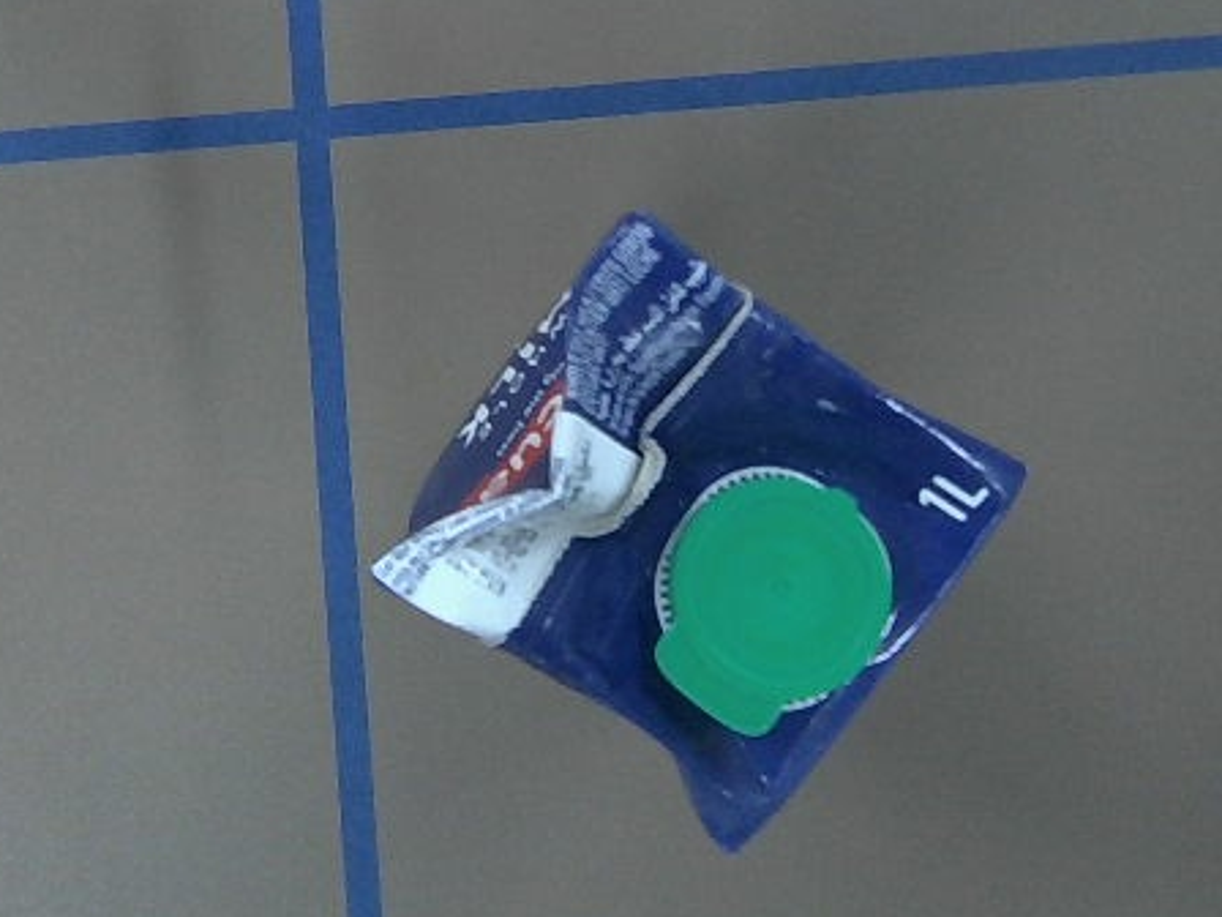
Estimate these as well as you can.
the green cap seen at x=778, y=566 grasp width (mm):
35
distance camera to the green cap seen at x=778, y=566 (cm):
17.6
